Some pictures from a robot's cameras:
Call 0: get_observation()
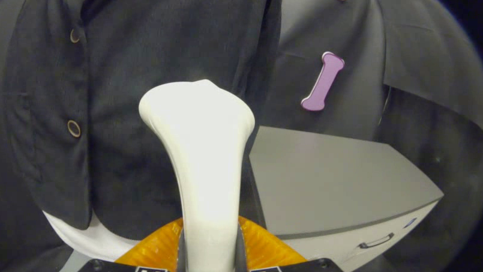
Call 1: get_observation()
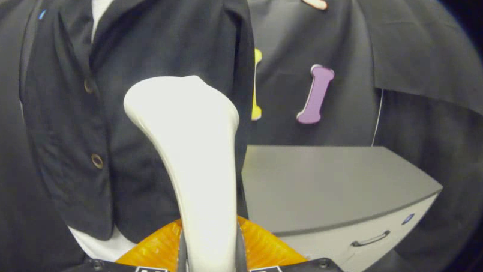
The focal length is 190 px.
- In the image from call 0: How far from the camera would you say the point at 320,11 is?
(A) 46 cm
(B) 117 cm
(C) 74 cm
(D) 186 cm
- A
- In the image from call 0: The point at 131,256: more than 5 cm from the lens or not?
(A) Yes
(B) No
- A
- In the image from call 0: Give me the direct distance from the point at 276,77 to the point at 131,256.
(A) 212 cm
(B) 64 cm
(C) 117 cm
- B
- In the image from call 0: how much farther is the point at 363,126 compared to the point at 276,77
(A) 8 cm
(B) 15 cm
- B
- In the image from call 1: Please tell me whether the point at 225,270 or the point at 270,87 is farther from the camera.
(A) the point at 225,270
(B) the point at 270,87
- B
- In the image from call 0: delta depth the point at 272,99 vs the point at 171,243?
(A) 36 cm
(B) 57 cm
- B
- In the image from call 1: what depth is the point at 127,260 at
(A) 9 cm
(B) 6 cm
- B
